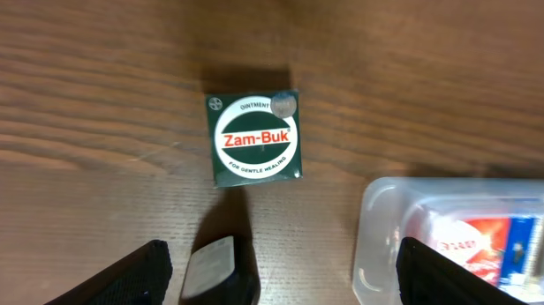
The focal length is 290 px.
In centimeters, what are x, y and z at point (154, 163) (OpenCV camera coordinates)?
(-8.7, 0.8, 21.3)

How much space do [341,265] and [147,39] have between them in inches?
9.33

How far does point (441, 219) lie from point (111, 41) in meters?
0.27

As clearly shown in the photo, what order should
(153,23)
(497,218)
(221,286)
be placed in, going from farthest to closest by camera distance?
(497,218) → (153,23) → (221,286)

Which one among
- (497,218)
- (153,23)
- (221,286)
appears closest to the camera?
(221,286)

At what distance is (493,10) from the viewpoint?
0.754 feet

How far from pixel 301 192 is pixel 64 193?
176 mm

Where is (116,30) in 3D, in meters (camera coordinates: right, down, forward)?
(-0.106, -0.083, 0.195)

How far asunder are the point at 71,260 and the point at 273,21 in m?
0.23

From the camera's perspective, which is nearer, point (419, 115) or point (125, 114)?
point (125, 114)

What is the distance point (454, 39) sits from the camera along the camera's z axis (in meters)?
0.23

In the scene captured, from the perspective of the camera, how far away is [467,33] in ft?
0.76

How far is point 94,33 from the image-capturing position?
0.19m

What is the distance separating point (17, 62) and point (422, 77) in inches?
11.57

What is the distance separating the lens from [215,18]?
202mm

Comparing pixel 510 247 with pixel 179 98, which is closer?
pixel 179 98

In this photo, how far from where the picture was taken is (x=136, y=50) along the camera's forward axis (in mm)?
199

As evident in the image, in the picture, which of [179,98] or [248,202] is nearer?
[179,98]

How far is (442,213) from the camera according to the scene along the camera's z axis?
213mm

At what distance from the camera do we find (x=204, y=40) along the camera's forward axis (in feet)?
0.67

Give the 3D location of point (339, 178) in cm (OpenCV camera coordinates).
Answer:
(5.6, 2.2, 23.6)

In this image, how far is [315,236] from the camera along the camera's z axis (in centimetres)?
24.2
